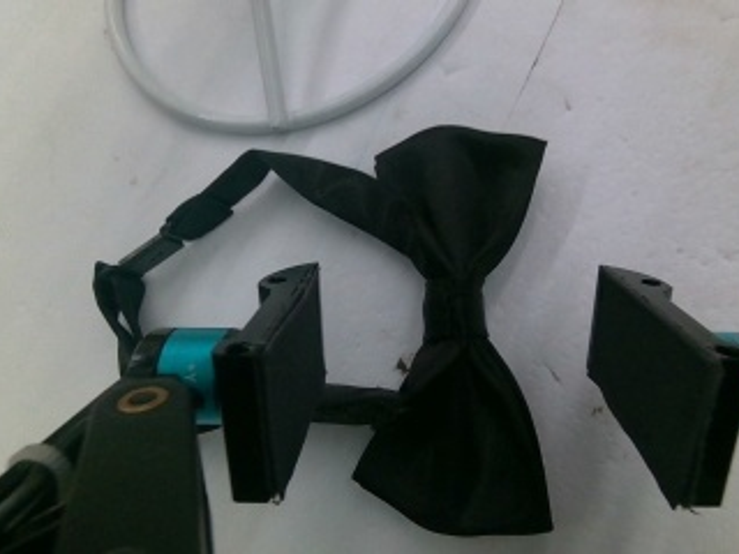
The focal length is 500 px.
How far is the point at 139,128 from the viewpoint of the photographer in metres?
0.18

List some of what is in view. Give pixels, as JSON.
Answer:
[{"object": "black bow tie", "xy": [458, 218]}]

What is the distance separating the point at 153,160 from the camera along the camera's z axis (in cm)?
17.3

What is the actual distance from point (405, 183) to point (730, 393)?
0.09 metres

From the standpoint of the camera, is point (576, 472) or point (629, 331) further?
point (576, 472)

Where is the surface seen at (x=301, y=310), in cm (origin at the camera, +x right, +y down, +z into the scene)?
(-1.1, 0.6, 8.8)

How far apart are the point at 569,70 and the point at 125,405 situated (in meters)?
0.14

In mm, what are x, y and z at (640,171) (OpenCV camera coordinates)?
(73, -28, 128)

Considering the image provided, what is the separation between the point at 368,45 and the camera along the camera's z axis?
0.521 feet

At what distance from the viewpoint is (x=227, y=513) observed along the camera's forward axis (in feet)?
0.45

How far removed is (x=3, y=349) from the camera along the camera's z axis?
0.17m

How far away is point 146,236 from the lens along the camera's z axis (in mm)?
167

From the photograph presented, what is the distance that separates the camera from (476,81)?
146 millimetres

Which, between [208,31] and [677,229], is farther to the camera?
[208,31]

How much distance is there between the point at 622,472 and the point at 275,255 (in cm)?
11.0

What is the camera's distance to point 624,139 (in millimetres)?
131

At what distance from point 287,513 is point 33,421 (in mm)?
90

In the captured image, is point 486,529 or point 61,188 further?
point 61,188
